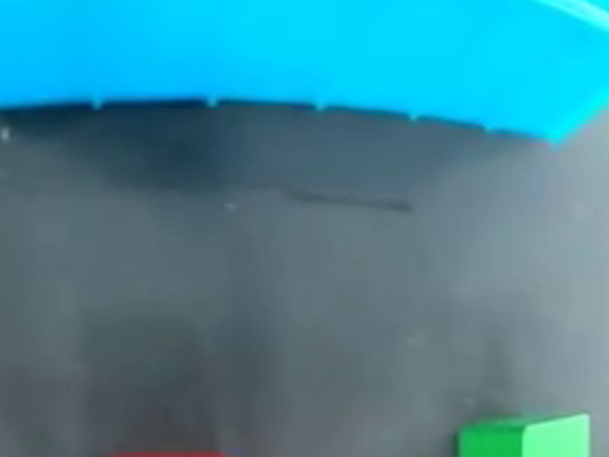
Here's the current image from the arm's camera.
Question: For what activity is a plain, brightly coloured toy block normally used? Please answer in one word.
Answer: Building

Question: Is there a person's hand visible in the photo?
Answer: No, there is no person's hand visible in the photo.

Question: In this picture, how far from the camera is the spot at pixel [338, 8], in cm? Just the number.
Answer: 11.4

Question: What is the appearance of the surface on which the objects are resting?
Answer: The objects are resting on a flat, dark grey surface with a few faint marks.

Question: How far into the scene is the blue box at pixel [268, 33], counting from the camera, in cm? Just the number.
Answer: 12.0

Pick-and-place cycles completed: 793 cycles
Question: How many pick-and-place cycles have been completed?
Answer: A total of 793 pick-and-place cycles have been completed.

Question: Are the camera and the spot at pixel [127, 186] more than 8.5 cm apart?
Answer: yes

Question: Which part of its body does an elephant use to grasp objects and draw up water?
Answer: An elephant uses its trunk to grasp objects and draw up water.

